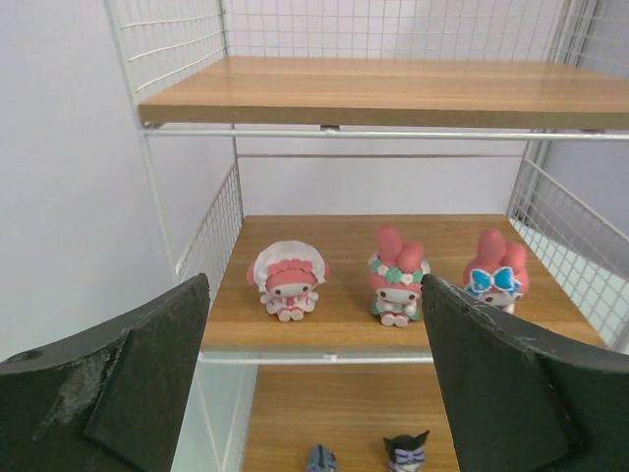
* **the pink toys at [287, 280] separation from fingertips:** 5 inches
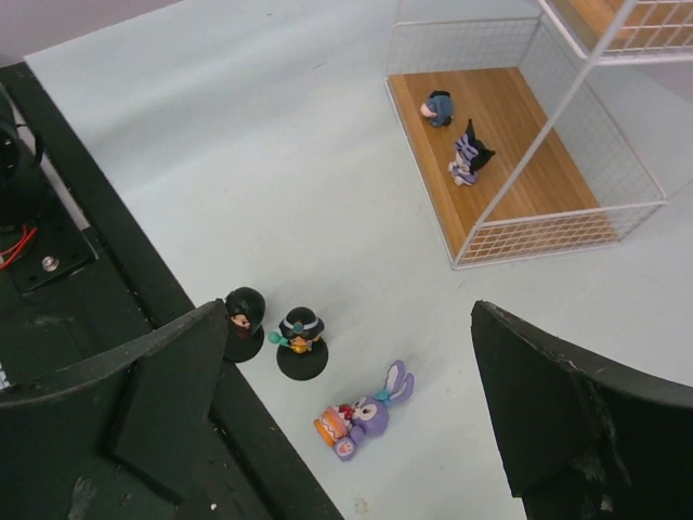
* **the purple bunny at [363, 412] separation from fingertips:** 8 inches
